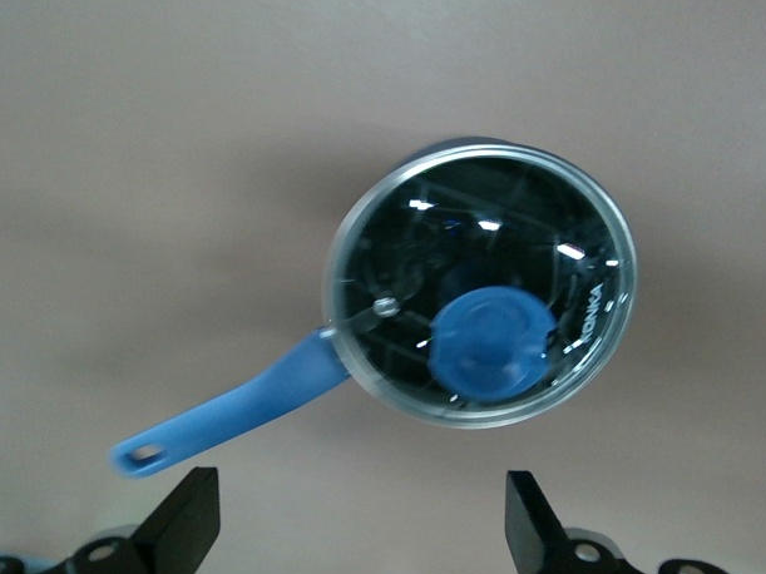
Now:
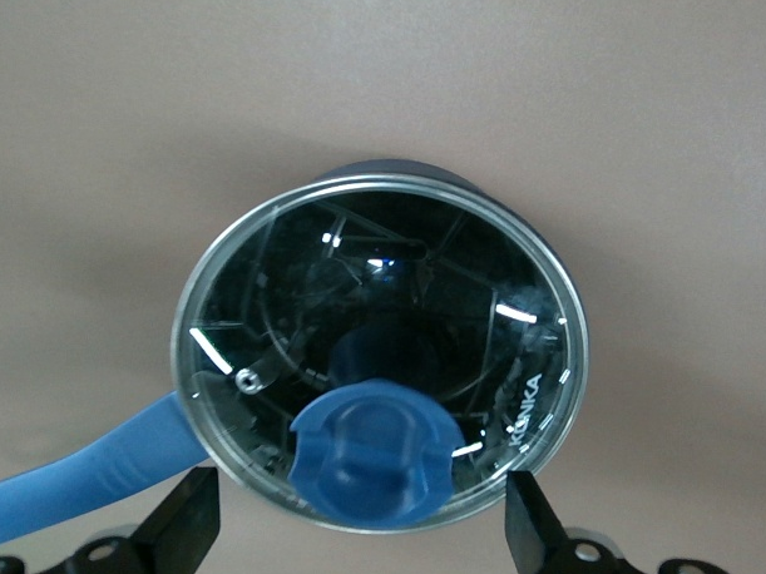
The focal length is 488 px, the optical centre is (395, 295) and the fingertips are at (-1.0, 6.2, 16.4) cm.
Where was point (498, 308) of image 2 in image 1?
[563, 240]
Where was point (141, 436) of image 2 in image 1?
[295, 366]
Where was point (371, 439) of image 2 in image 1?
[486, 333]
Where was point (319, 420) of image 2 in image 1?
[452, 318]
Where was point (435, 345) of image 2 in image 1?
[517, 274]
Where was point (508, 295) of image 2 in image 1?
[568, 230]
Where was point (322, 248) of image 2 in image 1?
[414, 214]
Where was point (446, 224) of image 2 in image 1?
[513, 184]
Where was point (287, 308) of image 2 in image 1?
[389, 265]
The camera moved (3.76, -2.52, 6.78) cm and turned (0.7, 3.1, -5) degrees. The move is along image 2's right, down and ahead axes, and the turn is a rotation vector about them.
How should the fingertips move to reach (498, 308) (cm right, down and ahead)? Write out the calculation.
Match in image 1: (563, 240)
Lens distortion: small
Without the rotation = (563, 240) rotated by (-0.7, -3.1, 5) degrees = (538, 260)
Disparity in y = 260 - 308 = -48 px
Pixels from centre = 260 - 295 = -35 px
Depth = (focal length · move down - pixels from centre · move ahead) / disparity = (488 · (-2.52) - (-35) · 6.78) / (-48) = (-1229.76 - (-237.3)) / (-48) = -992.46 / (-48) = 20.7 cm
Right of the camera = (x - centre x) · depth / focal length = (498 - 395) · 20.7 / 488 = 4.4 cm
Down from the camera = (y - centre y) · depth / focal length = (308 - 295) · 20.7 / 488 = 0.6 cm
From the fingertips = (right, down, depth) - fingertips = (4.4, 0.6, 20.7) - (-1.0, 6.2, 16.4) = (5.4, -5.6, 4.3) cm
Between the fingers? no
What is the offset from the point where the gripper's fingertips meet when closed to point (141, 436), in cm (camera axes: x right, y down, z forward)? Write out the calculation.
Match in image 1: (295, 366)
Lens distortion: small
Without the rotation = (295, 366) rotated by (-0.7, -3.1, 5) degrees = (261, 363)
Disparity in x = 261 - 141 = 120 px
Pixels from centre = 261 - 395 = -134 px
Depth = (focal length · move right - pixels from centre · move ahead) / disparity = (488 · 3.76 - (-134) · 6.78) / 120 = (1834.88 - (-908.52)) / 120 = 2743.4 / 120 = 22.9 cm
Right of the camera ≈ -12.1 cm
Down from the camera ≈ 6.7 cm
From the fingertips = (right, down, depth) - fingertips = (-12.1, 6.7, 22.9) - (-1.0, 6.2, 16.4) = (-11.1, 0.5, 6.5) cm
Between the fingers? no
